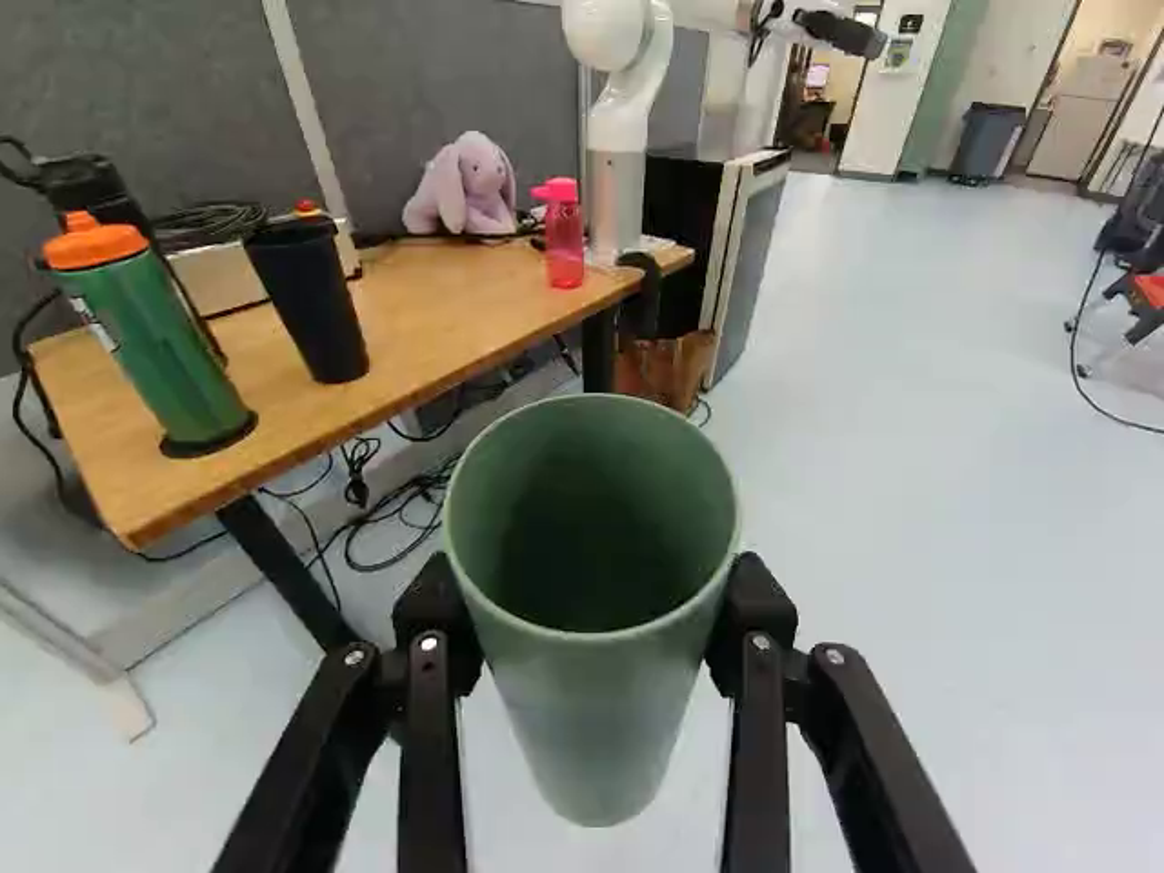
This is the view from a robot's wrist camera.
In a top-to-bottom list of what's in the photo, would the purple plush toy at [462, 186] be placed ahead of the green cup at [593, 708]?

yes

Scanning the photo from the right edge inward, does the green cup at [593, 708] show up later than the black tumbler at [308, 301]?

no

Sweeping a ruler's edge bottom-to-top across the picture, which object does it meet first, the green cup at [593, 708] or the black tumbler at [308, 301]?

the green cup

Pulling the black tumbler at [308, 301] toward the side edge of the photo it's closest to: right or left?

left

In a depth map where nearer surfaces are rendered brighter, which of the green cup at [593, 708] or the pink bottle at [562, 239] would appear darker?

the pink bottle

